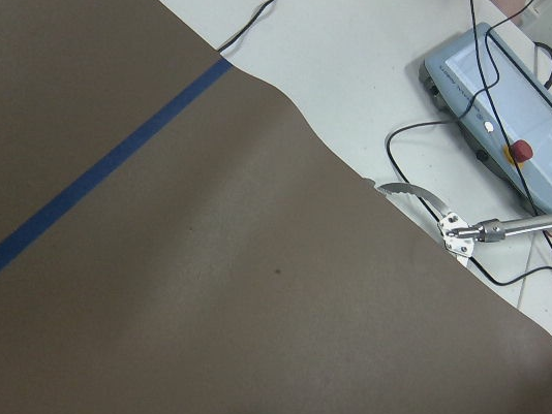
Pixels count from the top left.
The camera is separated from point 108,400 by 9in.
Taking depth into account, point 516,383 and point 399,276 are 5in apart.
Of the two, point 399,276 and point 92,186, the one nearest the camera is point 92,186.
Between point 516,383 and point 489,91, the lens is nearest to point 516,383.
